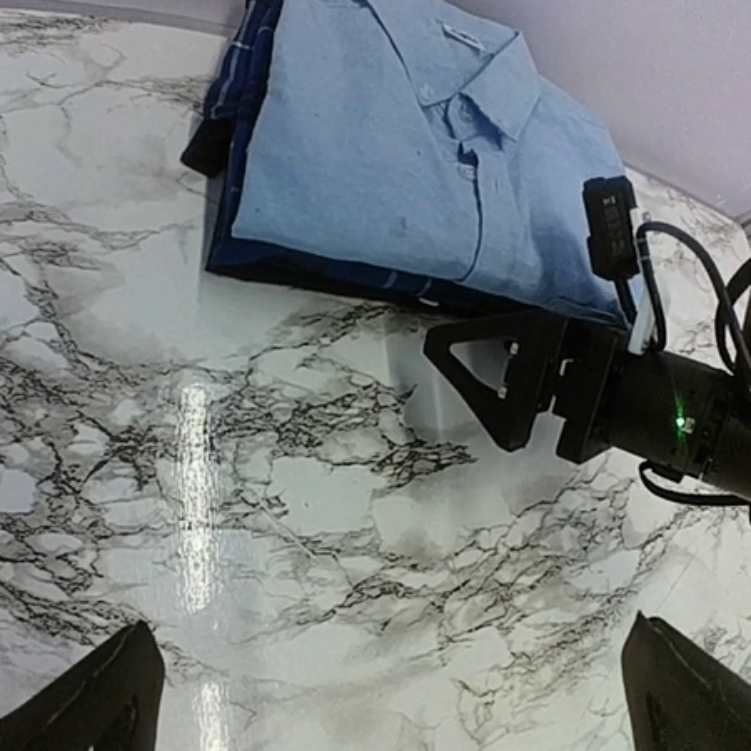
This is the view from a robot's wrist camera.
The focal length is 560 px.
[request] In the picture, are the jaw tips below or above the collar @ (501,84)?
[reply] In the picture, the jaw tips are below the collar @ (501,84).
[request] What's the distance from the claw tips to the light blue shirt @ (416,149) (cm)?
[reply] The straight-line distance between the gripper tips and the light blue shirt @ (416,149) is 26 centimeters.
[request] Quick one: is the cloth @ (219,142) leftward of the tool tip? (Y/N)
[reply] Y.
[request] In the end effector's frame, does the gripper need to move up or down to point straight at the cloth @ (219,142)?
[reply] In the gripper frame, the vertical direction toward the cloth @ (219,142) is up.
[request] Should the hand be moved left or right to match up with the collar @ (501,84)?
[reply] Relative to the gripper, the collar @ (501,84) is on the right.
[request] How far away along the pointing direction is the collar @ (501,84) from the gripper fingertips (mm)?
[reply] The axial distance from the jaws to the collar @ (501,84) is 329 millimeters.
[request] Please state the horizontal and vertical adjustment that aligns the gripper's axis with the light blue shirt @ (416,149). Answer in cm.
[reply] To center the light blue shirt @ (416,149) on the tool axis, the gripper moves 1 centimeter to the right and 8 centimeters up.
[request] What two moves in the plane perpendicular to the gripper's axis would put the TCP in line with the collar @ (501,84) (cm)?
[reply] In the gripper frame, pointing the fingers straight at the collar @ (501,84) calls for a shift of 7 centimeters right and 12 centimeters up.
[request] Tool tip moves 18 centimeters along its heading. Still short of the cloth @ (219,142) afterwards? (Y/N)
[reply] Y.
